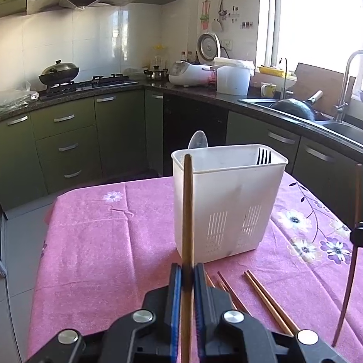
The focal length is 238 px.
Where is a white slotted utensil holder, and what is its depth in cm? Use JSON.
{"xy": [229, 199], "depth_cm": 28.0}
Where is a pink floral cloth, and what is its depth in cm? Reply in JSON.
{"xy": [96, 237], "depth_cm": 38.1}
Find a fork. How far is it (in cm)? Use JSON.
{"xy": [264, 154], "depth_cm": 31.8}
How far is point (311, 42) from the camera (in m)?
1.077
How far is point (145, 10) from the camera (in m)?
1.634
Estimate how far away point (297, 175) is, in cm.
86.3
